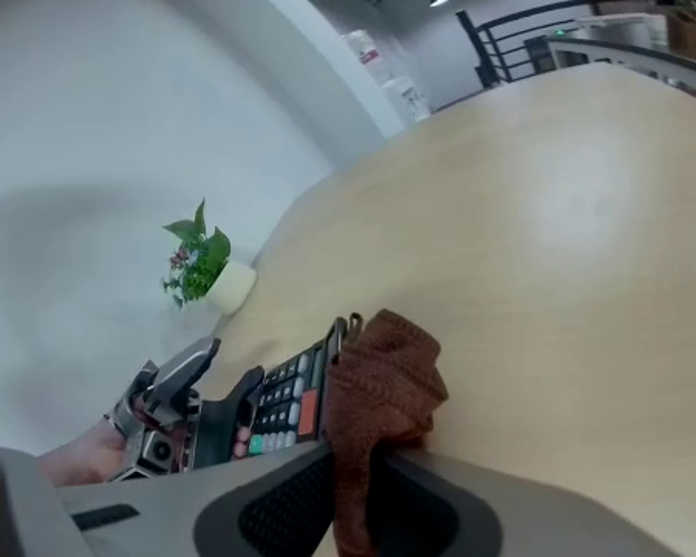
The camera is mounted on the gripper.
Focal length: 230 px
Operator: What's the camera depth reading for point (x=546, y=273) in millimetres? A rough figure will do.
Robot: About 136 millimetres
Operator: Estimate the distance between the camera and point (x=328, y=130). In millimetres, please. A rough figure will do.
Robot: About 1128 millimetres
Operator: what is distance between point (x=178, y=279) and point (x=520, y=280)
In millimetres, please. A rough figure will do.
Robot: About 566 millimetres
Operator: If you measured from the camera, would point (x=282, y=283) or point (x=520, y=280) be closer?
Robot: Point (x=520, y=280)
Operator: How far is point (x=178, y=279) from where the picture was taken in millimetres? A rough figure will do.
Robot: About 441 millimetres
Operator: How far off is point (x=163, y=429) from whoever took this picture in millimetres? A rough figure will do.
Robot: About 171 millimetres
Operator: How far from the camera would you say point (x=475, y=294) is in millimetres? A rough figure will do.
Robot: About 164 millimetres
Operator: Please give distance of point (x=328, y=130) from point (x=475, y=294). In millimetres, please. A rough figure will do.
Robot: About 1247 millimetres
